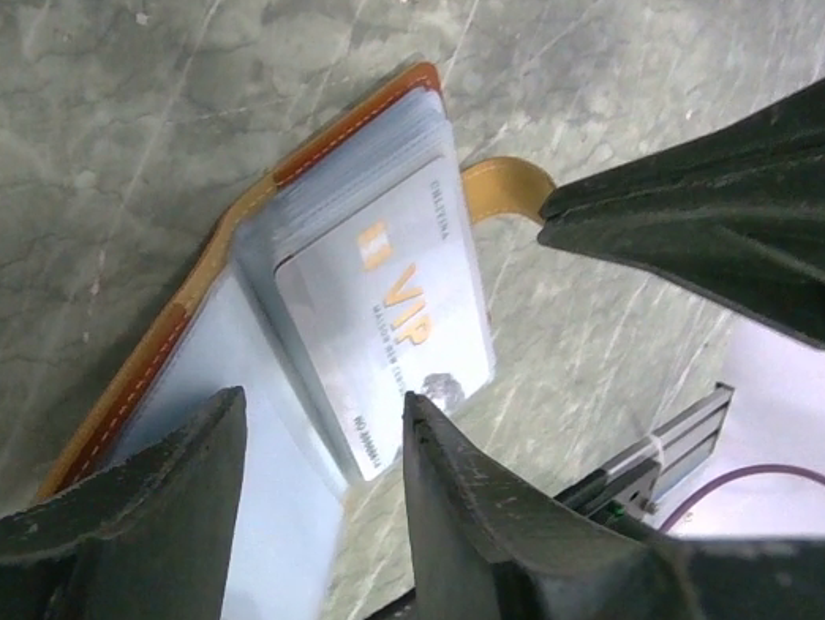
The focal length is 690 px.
For alignment with the brown leather located at column 508, row 185, what lateral step should the arm take? Round it. Reply in plain English. Answer: 5 cm right, roughly.
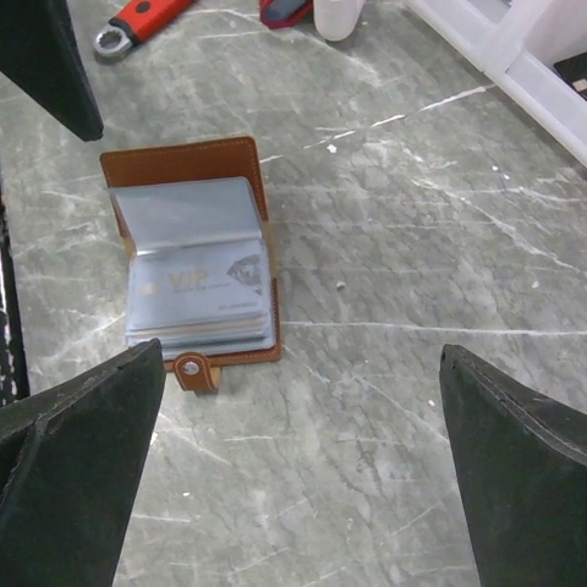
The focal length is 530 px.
For alignment with the white bin located at column 513, row 39, what lateral step should the arm take? Round it. Reply in plain English. Answer: 14 cm right, roughly.
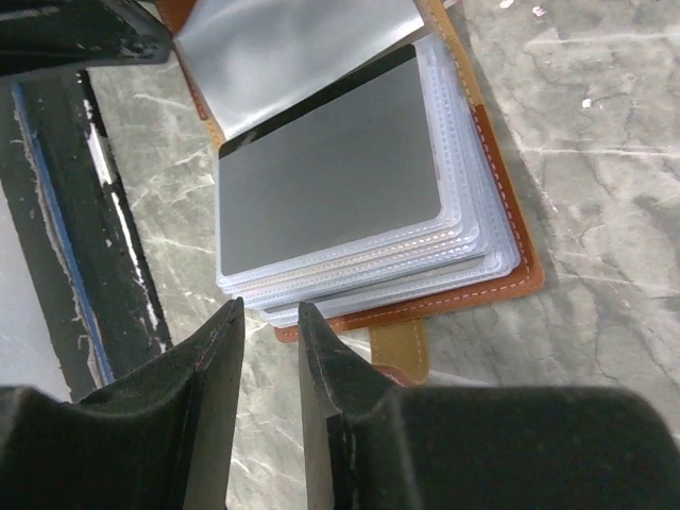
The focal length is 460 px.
For alignment with the brown card holder located at column 524, row 281, what lateral step should the arm take? Round it. Reply in plain English. Answer: 8 cm right, roughly.
